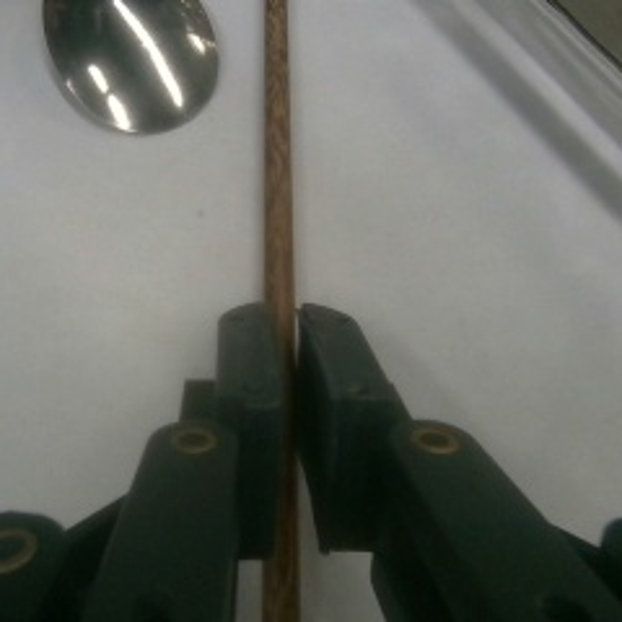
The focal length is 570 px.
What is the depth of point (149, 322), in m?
0.116
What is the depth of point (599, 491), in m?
0.105
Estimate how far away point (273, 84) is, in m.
0.129
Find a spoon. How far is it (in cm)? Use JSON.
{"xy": [130, 45], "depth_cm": 13.2}
